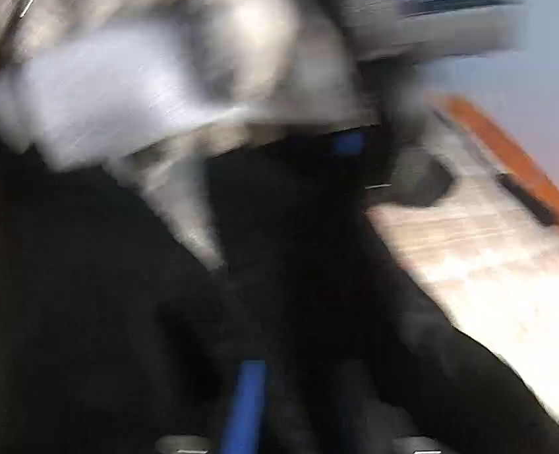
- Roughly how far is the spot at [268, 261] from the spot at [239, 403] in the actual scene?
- 13.1 centimetres
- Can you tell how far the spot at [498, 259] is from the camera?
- 27.2 centimetres
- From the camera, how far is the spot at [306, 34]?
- 13.4 centimetres
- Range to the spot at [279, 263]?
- 22.5 centimetres
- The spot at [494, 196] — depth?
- 32.9 centimetres
